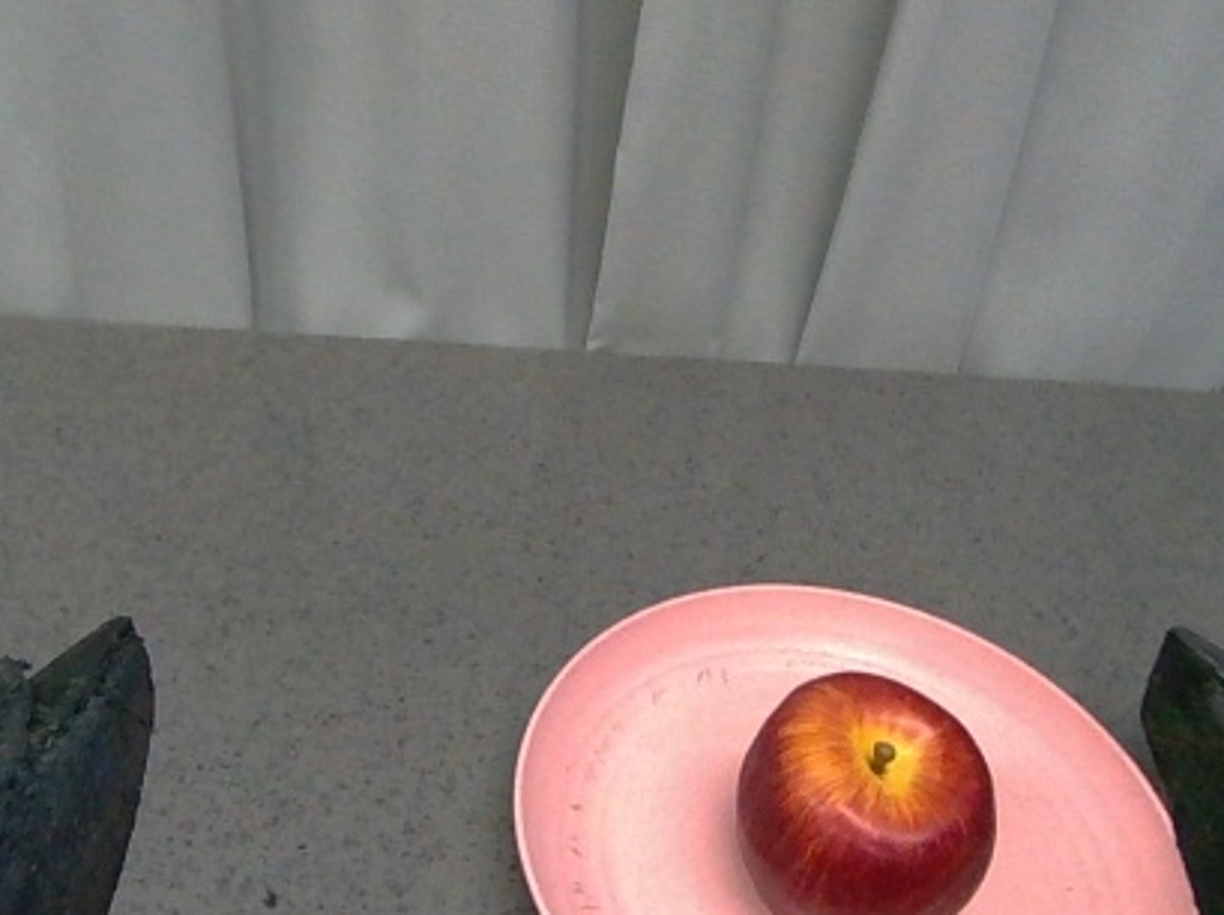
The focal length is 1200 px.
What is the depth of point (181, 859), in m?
0.401
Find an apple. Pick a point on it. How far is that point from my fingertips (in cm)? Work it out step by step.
Where the fingertips would meet: pixel (648, 662), depth ≈ 10.2 cm
Apple: pixel (866, 787), depth ≈ 35.1 cm
Forward = object depth - fingertip depth = 35.1 - 10.2 = 24.9 cm
Right of the fingertips ≈ 9.0 cm
Down from the fingertips ≈ 8.3 cm
Distance = √(forward² + right² + down²) = √(24.9² + 9.0² + 8.3²) = 27.7 cm
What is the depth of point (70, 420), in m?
0.615
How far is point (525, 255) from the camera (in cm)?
67.7
